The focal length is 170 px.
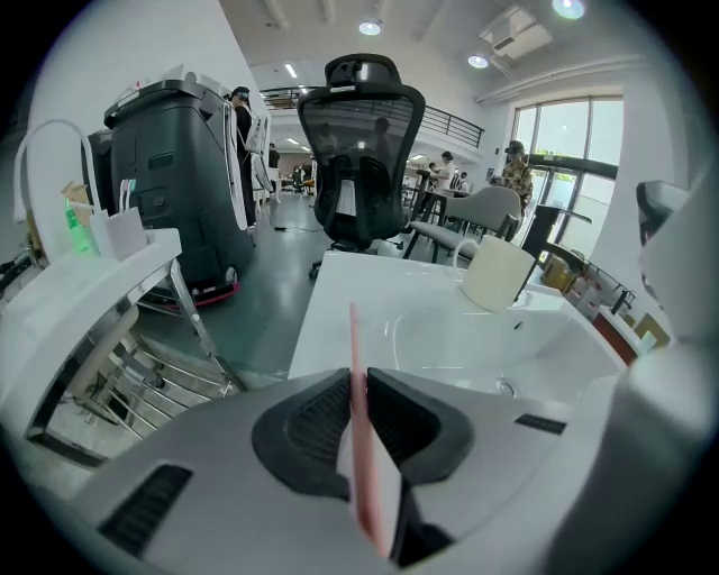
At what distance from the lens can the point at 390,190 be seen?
0.671 metres

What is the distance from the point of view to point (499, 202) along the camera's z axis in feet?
2.382

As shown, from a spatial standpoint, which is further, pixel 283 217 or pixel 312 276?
pixel 283 217

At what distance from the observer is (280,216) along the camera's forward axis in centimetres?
224.2

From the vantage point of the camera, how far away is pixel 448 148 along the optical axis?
4.091 m

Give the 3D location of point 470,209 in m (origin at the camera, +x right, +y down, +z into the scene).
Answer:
(0.681, -0.472, 0.869)

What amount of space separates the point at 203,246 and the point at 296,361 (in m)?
0.817

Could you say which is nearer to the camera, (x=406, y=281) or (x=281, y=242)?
(x=406, y=281)

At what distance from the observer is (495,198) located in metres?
0.744

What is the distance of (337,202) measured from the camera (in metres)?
0.724

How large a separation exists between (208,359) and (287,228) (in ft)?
5.551

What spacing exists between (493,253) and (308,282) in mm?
959

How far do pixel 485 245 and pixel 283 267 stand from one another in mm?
1143

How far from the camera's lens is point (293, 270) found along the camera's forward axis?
1107mm

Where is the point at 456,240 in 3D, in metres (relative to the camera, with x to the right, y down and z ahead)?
(0.449, -0.210, 0.696)

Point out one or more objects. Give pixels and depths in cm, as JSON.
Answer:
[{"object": "cream cup", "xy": [494, 273], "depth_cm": 19.2}]

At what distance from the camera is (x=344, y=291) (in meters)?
0.217

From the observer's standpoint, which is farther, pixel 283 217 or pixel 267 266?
pixel 283 217
